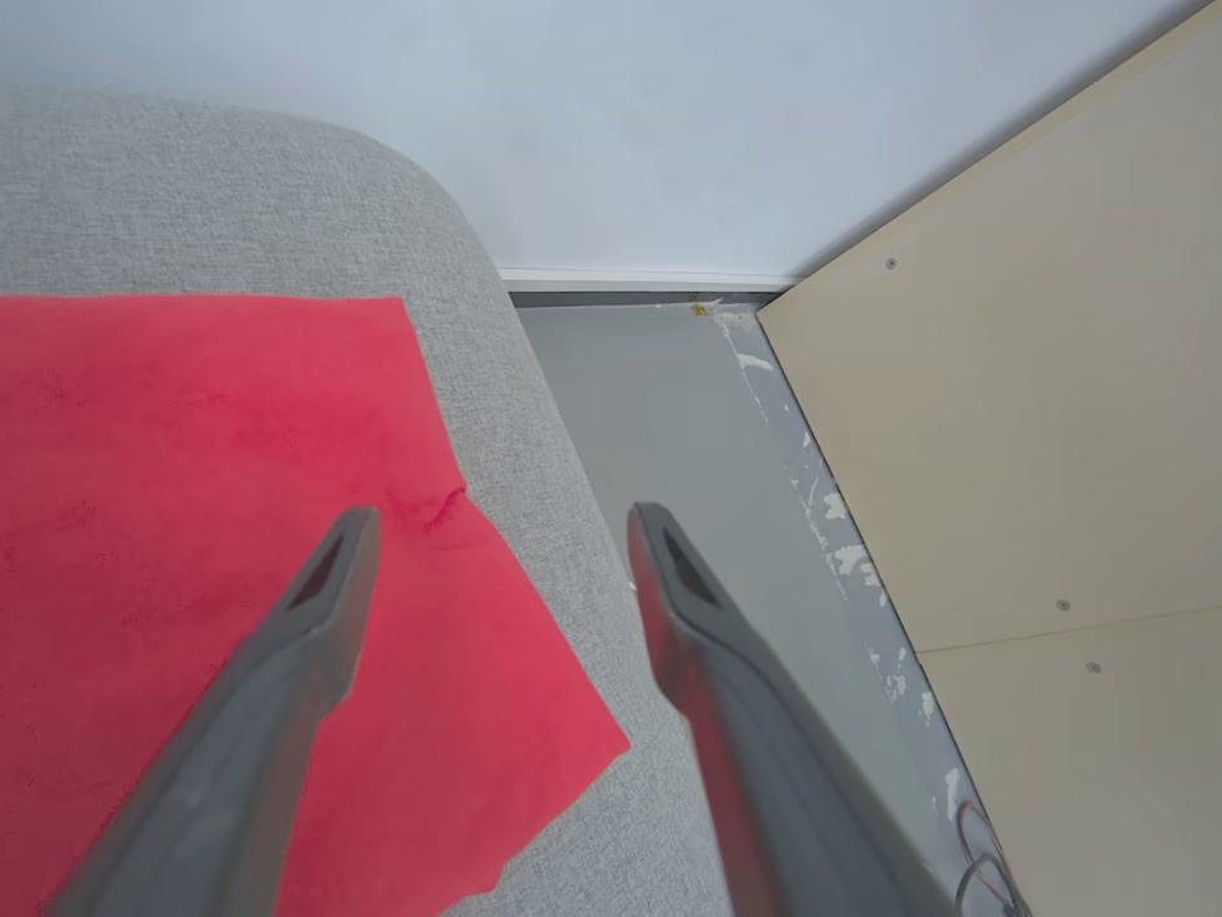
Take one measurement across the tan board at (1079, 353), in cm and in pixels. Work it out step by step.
Actual size ~ 53.9 cm
Opposite edges: (1044, 121), (1121, 621)
Size in pixels = sqrt((1121 - 1044)**2 + (621 - 121)**2) = 506 px
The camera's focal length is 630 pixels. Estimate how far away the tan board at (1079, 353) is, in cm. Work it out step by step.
Depth = focal length * actual size / size in pixels = 630 * 53.9 / 506 = 67.1 cm
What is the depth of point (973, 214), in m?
0.73
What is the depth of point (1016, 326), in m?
0.72
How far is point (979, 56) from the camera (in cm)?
53.2
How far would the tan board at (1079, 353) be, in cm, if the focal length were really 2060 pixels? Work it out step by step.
Depth = focal length * actual size / size in pixels = 2060 * 53.9 / 506 = 219.4 cm
